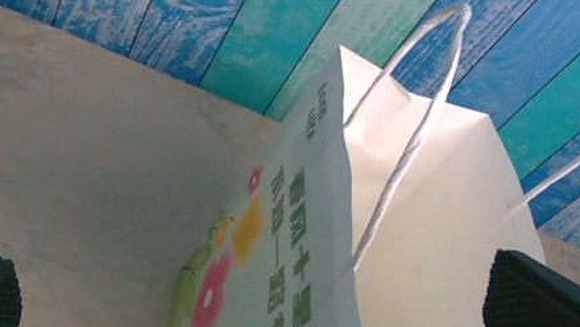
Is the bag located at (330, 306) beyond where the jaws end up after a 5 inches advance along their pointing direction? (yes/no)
No
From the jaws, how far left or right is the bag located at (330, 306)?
Right 1.2 inches
